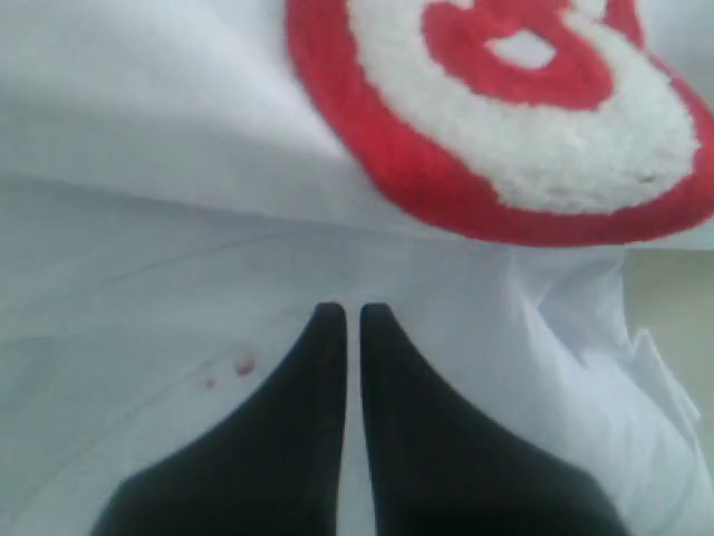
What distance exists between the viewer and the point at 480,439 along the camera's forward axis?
70mm

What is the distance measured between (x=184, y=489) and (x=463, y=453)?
0.03 metres

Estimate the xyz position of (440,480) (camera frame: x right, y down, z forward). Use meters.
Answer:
(0.009, 0.024, 0.057)

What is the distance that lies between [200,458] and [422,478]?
2.6 cm

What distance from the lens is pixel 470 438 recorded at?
6.9 cm

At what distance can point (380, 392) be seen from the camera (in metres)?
0.08

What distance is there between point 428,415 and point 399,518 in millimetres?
28

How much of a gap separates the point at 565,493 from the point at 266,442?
0.113 feet

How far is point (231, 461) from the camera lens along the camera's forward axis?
0.06 metres

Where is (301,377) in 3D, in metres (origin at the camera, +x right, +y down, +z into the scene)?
(-0.008, 0.021, 0.088)

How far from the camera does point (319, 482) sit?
0.203 ft

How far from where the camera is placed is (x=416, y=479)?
5.7 centimetres

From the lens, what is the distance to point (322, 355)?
96 millimetres

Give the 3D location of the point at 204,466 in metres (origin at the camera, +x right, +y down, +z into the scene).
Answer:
(-0.017, 0.025, 0.062)

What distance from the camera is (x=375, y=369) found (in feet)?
0.30

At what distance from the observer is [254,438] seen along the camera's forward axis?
69 mm
